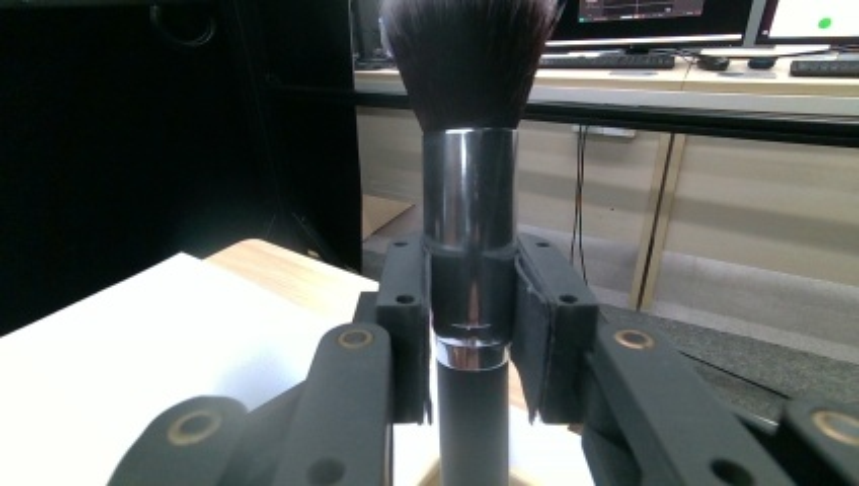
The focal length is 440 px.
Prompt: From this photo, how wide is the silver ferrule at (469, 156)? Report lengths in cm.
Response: My estimate is 2 cm.

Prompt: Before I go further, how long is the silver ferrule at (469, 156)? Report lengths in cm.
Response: around 5 cm

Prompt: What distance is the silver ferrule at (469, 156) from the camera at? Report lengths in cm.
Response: Looks like 9 cm.

